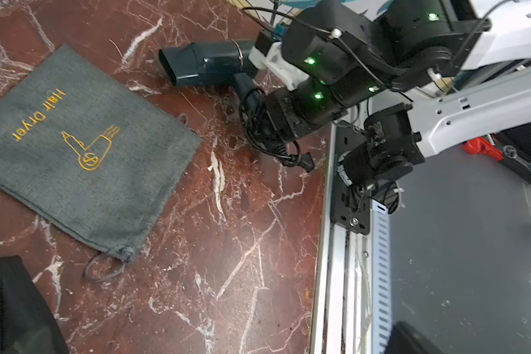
1. how far to the grey pouch from the fingertips
Tell me briefly.
Looks like 408 millimeters.
